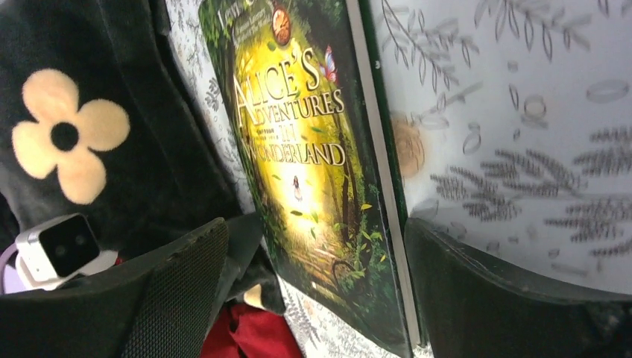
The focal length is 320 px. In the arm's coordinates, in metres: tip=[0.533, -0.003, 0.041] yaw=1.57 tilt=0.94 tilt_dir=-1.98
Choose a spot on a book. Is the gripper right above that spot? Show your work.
Book: pixel (288, 51)
Going straight down, the gripper lands at: (354, 204)
Gap right in the image ≈ -0.051 m
Gap up in the image ≈ 0.066 m
Image right, in the arm's axes = (cos(yaw), sin(yaw)) = (cos(1.57), sin(1.57)) = (0.001, 1.000)
Image up, in the arm's axes = (-sin(yaw), cos(yaw)) = (-1.000, 0.001)
Move = gap right × image right + gap up × image up = -0.051 × (0.001, 1.000) + 0.066 × (-1.000, 0.001) = (-0.066, -0.051) m
New position = tip + move = (0.533, -0.003) + (-0.066, -0.051) = (0.467, -0.054) m
Length of the move = √((-0.066)² + (-0.051)²) = 0.083 m
Lined up (within 0.02 m)? 0.083 ≥ 0.02, so no
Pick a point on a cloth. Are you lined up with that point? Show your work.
Cloth: pixel (251, 333)
Going straight down, the gripper lands at: (354, 204)
Gap right in the image ≈ -0.129 m
Gap up in the image ≈ -0.238 m
Image right, in the arm's axes = (cos(yaw), sin(yaw)) = (cos(1.57), sin(1.57)) = (0.001, 1.000)
Image up, in the arm's axes = (-sin(yaw), cos(yaw)) = (-1.000, 0.001)
Move = gap right × image right + gap up × image up = -0.129 × (0.001, 1.000) + (-0.238) × (-1.000, 0.001) = (0.238, -0.129) m
New position = tip + move = (0.533, -0.003) + (0.238, -0.129) = (0.771, -0.132) m
Length of the move = √(0.238² + (-0.129)²) = 0.271 m
Lined up (within 0.02 m)? 0.271 ≥ 0.02, so no
